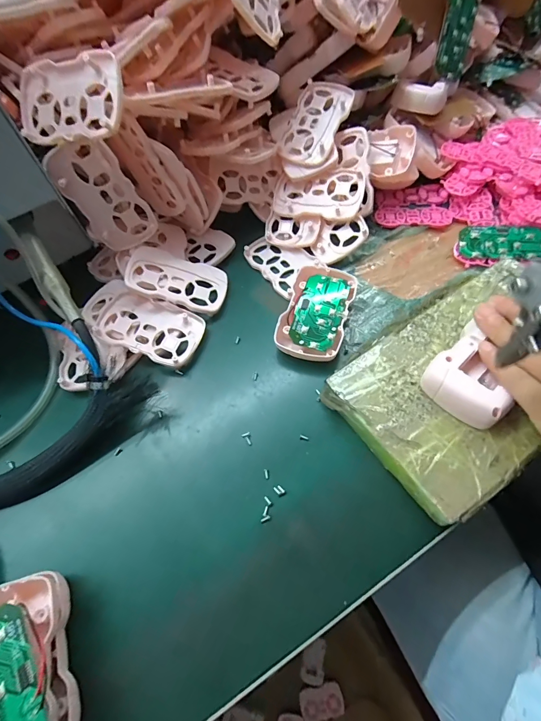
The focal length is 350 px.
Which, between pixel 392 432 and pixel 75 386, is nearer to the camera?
pixel 392 432

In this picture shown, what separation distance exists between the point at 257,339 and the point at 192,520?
0.151 meters

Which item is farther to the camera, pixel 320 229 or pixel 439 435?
pixel 320 229

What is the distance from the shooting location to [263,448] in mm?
258

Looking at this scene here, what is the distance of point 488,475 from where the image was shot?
0.706ft

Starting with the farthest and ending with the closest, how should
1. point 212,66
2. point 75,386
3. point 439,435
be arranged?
1. point 212,66
2. point 75,386
3. point 439,435

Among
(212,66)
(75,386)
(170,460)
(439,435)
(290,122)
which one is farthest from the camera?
(290,122)

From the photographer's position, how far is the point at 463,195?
36.3cm

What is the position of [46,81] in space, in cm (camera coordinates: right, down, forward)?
(-16.5, -20.6, 25.7)

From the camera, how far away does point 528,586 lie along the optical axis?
0.906ft

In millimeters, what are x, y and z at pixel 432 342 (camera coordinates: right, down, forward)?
(124, -14, 267)

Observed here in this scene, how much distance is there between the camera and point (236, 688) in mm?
192

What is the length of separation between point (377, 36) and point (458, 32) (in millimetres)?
90

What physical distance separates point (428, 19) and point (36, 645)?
0.567 metres

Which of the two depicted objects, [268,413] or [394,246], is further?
[394,246]

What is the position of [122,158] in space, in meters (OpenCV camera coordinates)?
(-0.132, -0.180, 0.311)

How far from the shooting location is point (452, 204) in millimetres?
374

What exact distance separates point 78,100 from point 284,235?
195 mm

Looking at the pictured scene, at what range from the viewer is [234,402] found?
0.281 metres

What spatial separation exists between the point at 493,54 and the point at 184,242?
45.7 cm

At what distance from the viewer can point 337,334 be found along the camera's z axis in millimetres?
287

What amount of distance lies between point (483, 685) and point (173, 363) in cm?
33.1

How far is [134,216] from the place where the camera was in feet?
1.015
